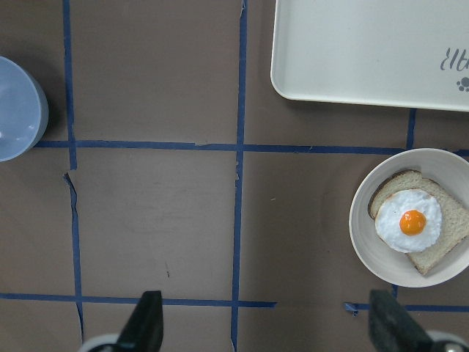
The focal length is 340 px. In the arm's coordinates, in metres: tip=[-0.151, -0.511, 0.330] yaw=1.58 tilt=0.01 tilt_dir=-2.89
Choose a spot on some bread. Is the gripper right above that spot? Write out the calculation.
Bread: at (455, 226)
Where the gripper would land: (247, 193)
Gap right in the picture ≈ 0.292 m
Gap up in the picture ≈ -0.051 m
Picture right, in the arm's axes = (cos(yaw), sin(yaw)) = (cos(1.58), sin(1.58)) = (-0.009, 1.000)
Picture up, in the arm's axes = (-sin(yaw), cos(yaw)) = (-1.000, -0.009)
Move = gap right × picture right + gap up × picture up = 0.292 × (-0.009, 1.000) + (-0.051) × (-1.000, -0.009) = (0.048, 0.292) m
New position = tip + move = (-0.151, -0.511) + (0.048, 0.292) = (-0.103, -0.219) m
Length of the move = √(0.048² + 0.292²) = 0.296 m
Lined up (within 0.02 m)? 0.296 ≥ 0.02, so no
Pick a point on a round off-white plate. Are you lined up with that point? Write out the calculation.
Round off-white plate: at (438, 165)
Where the gripper would land: (247, 193)
Gap right in the picture ≈ 0.266 m
Gap up in the picture ≈ 0.037 m
Picture right, in the arm's axes = (cos(yaw), sin(yaw)) = (cos(1.58), sin(1.58)) = (-0.009, 1.000)
Picture up, in the arm's axes = (-sin(yaw), cos(yaw)) = (-1.000, -0.009)
Move = gap right × picture right + gap up × picture up = 0.266 × (-0.009, 1.000) + 0.037 × (-1.000, -0.009) = (-0.039, 0.266) m
New position = tip + move = (-0.151, -0.511) + (-0.039, 0.266) = (-0.190, -0.245) m
Length of the move = √((-0.039)² + 0.266²) = 0.269 m
Lined up (within 0.02 m)? 0.269 ≥ 0.02, so no
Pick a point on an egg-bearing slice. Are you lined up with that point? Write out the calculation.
Egg-bearing slice: at (409, 219)
Where the gripper would land: (247, 193)
Gap right in the picture ≈ 0.220 m
Gap up in the picture ≈ -0.036 m
Picture right, in the arm's axes = (cos(yaw), sin(yaw)) = (cos(1.58), sin(1.58)) = (-0.009, 1.000)
Picture up, in the arm's axes = (-sin(yaw), cos(yaw)) = (-1.000, -0.009)
Move = gap right × picture right + gap up × picture up = 0.220 × (-0.009, 1.000) + (-0.036) × (-1.000, -0.009) = (0.034, 0.220) m
New position = tip + move = (-0.151, -0.511) + (0.034, 0.220) = (-0.117, -0.291) m
Length of the move = √(0.034² + 0.220²) = 0.223 m
Lined up (within 0.02 m)? 0.223 ≥ 0.02, so no
